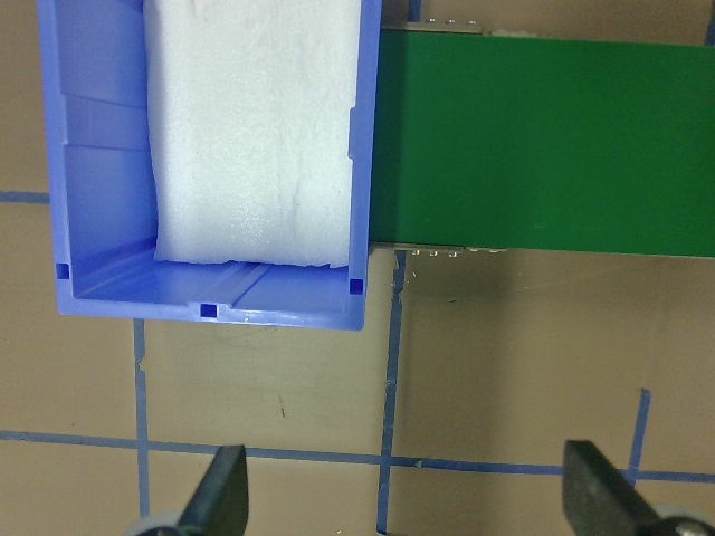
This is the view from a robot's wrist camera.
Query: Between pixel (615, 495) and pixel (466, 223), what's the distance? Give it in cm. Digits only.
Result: 28.2
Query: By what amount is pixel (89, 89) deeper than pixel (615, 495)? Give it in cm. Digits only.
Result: 22.5
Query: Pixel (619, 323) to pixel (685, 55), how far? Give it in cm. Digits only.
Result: 22.9
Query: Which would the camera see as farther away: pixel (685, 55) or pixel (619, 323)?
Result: pixel (619, 323)
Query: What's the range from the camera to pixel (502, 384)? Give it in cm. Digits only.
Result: 48.8
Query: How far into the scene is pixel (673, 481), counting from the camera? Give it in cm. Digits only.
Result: 50.5
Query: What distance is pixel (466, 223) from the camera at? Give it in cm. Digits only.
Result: 38.5
